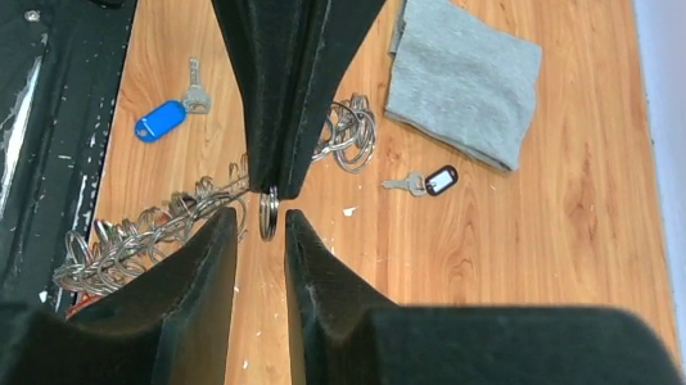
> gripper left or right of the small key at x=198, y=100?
Right
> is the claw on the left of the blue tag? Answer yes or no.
No
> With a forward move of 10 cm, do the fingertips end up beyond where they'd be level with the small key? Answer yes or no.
No
